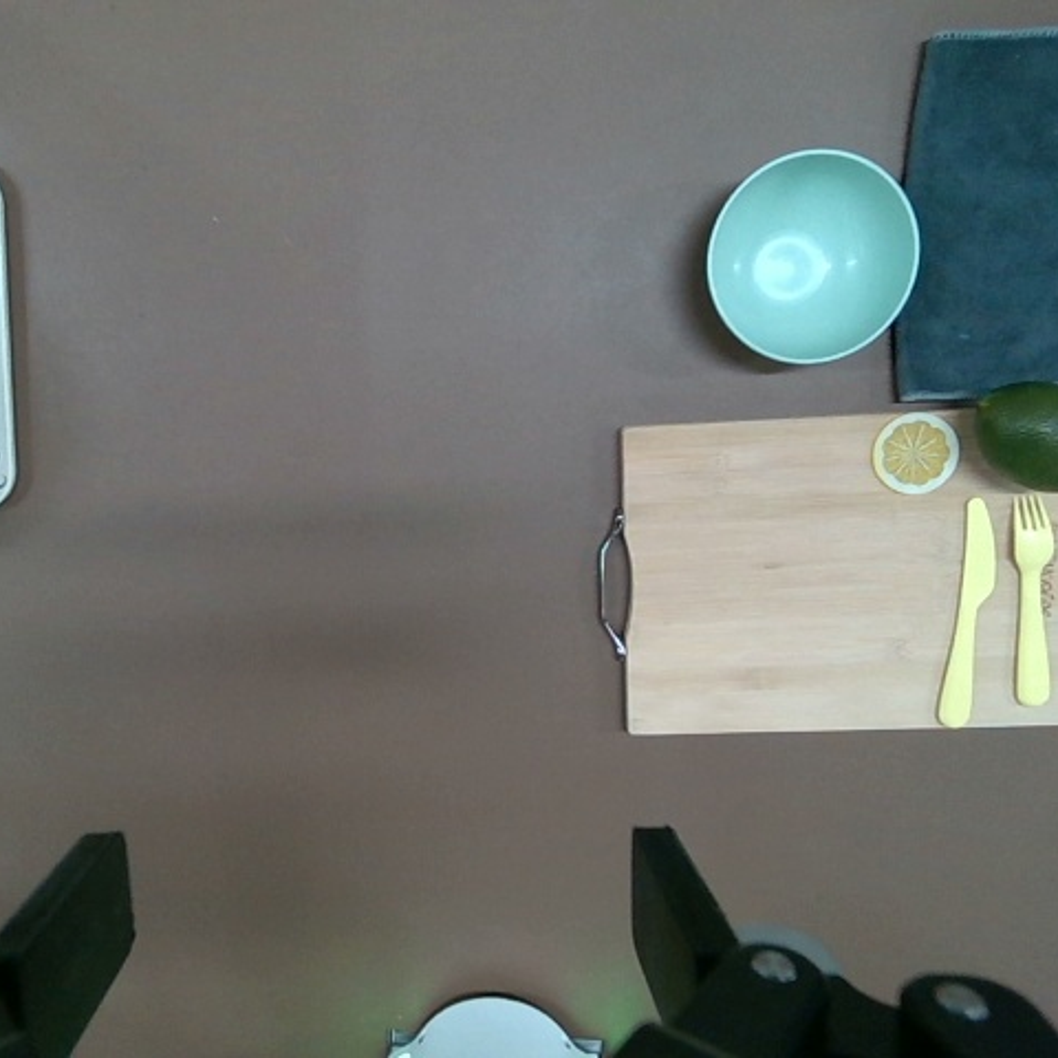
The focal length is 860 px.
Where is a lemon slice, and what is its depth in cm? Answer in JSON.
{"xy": [915, 446], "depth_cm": 60.1}
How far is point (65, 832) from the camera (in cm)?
72.3
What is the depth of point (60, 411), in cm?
65.9
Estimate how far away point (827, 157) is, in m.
0.545
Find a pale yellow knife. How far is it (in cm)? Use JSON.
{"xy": [979, 556], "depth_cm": 61.2}
